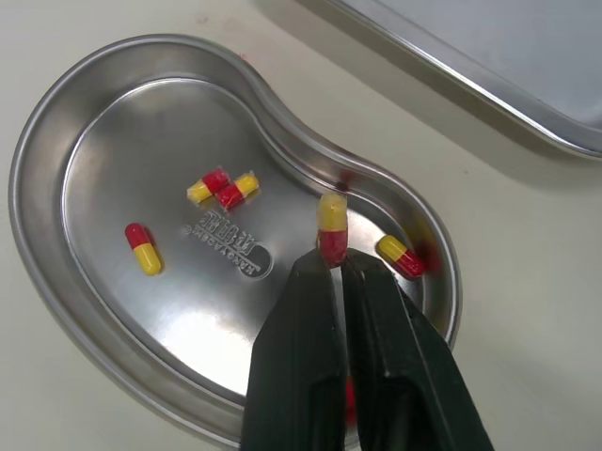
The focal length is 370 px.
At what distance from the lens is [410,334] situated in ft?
0.215

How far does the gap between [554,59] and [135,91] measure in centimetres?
19.4

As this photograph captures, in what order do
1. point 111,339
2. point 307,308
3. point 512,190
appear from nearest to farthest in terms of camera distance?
1. point 307,308
2. point 111,339
3. point 512,190

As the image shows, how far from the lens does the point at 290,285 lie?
8.1 cm

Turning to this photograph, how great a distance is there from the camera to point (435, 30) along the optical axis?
0.576ft

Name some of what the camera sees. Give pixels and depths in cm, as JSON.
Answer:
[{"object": "red-yellow capsule", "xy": [329, 228], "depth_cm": 9.7}]

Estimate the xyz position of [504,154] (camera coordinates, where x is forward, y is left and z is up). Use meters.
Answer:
(0.164, -0.089, 0.032)

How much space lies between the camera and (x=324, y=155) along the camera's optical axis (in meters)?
0.140

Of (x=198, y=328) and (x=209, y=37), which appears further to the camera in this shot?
(x=209, y=37)

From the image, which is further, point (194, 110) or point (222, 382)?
point (194, 110)

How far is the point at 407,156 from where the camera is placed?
16.5cm

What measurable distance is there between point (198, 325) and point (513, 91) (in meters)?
0.153

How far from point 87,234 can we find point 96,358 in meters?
0.056

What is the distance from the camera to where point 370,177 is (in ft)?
0.456

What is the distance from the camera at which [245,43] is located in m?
0.178

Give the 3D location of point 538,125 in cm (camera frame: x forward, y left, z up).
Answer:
(13.7, -8.7, 3.8)

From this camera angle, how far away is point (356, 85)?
0.172 metres
